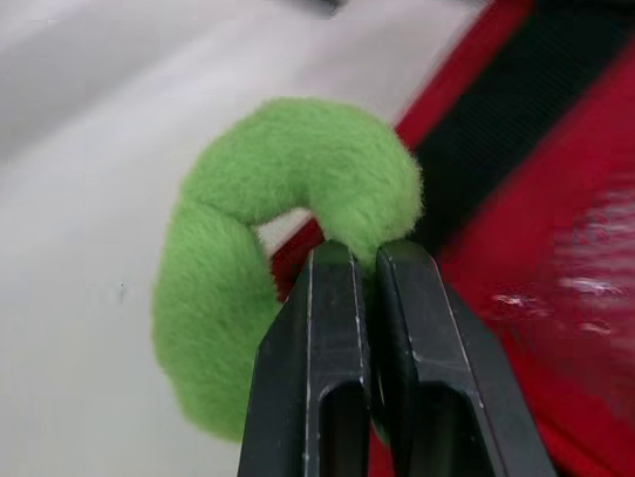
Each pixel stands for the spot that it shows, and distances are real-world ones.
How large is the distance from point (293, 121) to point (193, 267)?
0.036 metres

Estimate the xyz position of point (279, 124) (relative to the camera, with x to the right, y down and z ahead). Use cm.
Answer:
(-0.8, -2.4, 9.4)

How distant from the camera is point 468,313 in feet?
0.225

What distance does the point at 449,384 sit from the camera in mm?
59

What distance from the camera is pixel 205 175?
9.6cm

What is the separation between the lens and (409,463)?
0.209 feet

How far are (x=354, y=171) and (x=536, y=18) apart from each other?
0.052m

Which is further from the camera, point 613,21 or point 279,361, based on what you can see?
point 613,21

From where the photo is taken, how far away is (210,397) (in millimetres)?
90

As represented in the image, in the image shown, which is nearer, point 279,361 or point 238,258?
point 279,361

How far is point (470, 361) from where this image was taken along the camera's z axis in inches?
2.46

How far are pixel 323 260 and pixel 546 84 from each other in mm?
59

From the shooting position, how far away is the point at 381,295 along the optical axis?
79mm

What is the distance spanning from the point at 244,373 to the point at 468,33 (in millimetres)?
88

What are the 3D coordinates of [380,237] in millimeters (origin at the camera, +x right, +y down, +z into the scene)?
(12, 0, 87)

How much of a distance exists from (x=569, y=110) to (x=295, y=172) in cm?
5.7

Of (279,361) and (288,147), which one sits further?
(288,147)

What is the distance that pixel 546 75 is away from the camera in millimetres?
93

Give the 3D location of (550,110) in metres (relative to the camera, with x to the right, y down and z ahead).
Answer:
(0.047, -0.026, 0.091)

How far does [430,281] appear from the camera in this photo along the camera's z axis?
0.075m
